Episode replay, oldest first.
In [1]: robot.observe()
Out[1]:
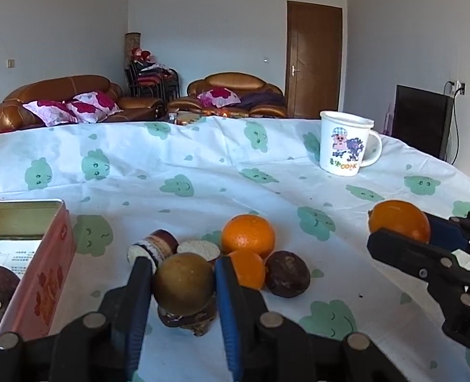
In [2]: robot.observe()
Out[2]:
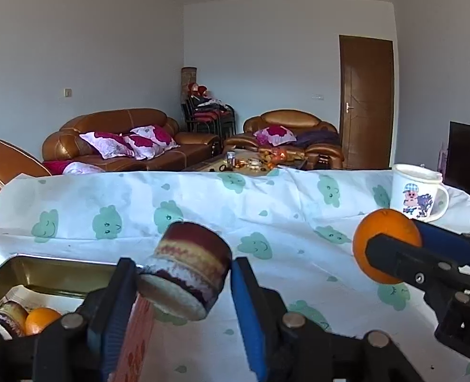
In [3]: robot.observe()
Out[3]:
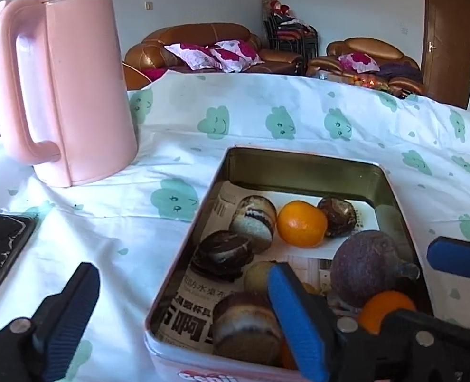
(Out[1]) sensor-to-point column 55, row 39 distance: 8 ft
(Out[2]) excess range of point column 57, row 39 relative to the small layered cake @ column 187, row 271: 7 ft
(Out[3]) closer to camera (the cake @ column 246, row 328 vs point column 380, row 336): Point column 380, row 336
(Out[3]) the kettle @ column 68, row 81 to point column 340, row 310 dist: 1 ft
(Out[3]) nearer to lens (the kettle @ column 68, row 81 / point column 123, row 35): The kettle @ column 68, row 81
